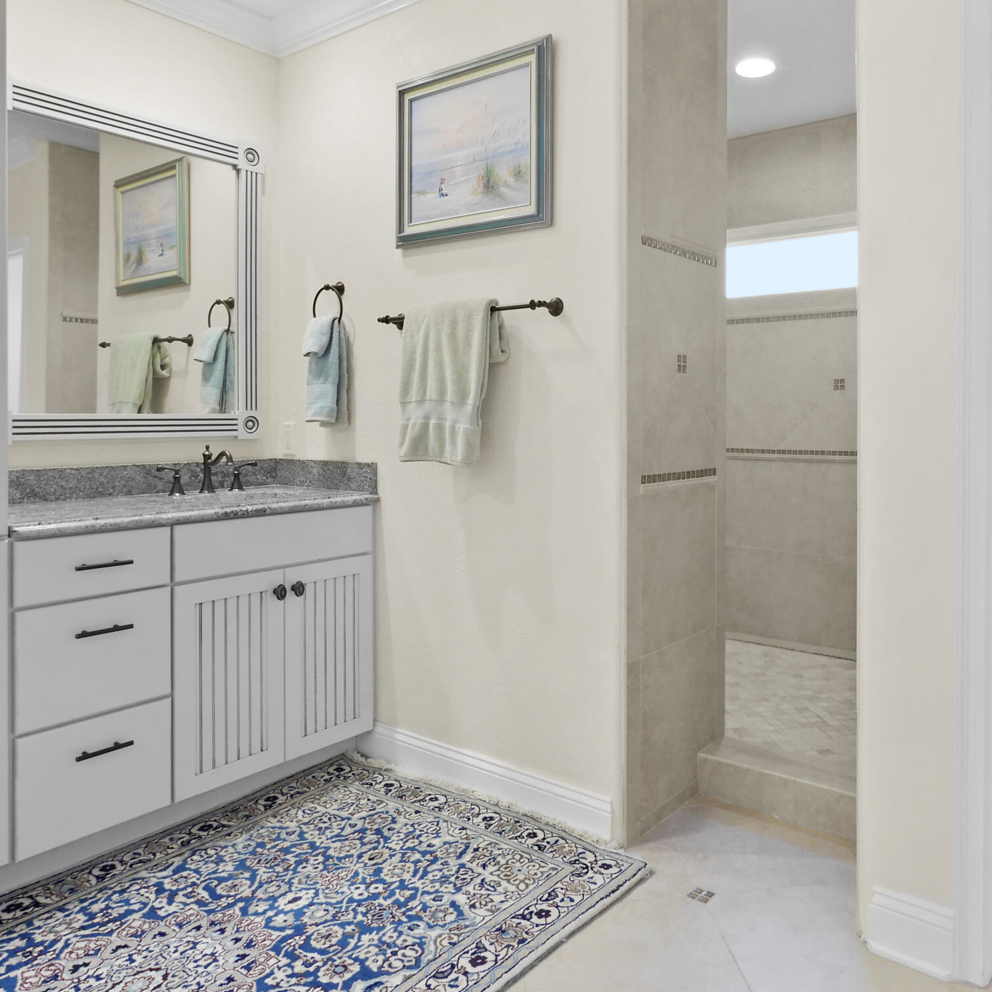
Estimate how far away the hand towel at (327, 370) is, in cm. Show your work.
Edges: (324, 317), (326, 422)
Physical size ≈ 36.1 cm
Size in pixels = √((326 − 324)² + (422 − 317)²) = 105 px
Focal length ≈ 790 px
Distance from the camera = focal length × physical size / size in pixels = 790 × 36.1 / 105 = 271.6 cm
